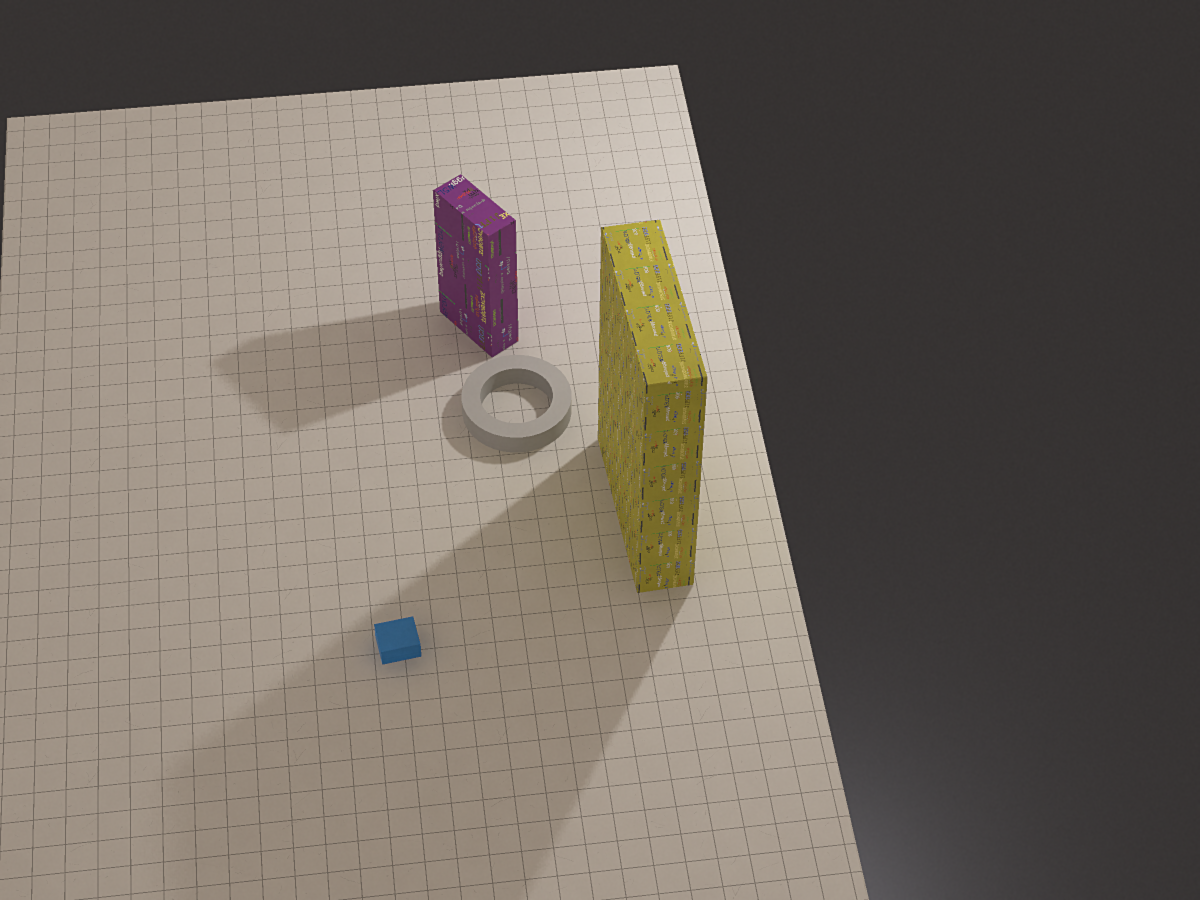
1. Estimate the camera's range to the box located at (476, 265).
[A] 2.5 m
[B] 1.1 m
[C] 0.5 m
A
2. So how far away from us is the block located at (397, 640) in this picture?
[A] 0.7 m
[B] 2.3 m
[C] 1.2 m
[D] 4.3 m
B
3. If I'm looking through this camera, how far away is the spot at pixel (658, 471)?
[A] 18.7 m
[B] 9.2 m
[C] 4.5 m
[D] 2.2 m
D
